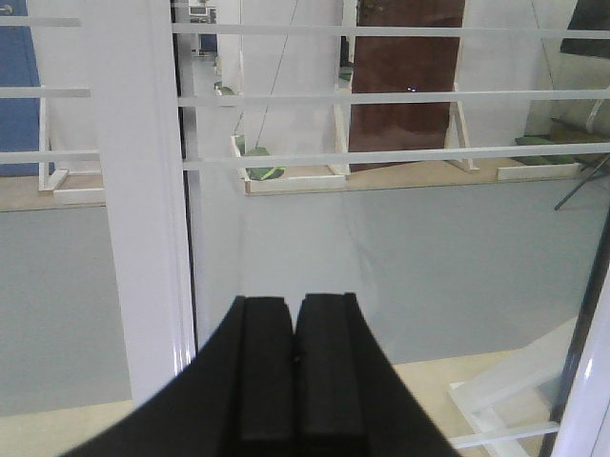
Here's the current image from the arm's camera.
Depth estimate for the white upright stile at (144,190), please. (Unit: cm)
About 49.2 centimeters.
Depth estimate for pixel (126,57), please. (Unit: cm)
About 44.4 centimeters.
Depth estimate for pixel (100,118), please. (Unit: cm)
About 46.1 centimeters.
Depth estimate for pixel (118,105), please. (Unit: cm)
About 46.0 centimeters.
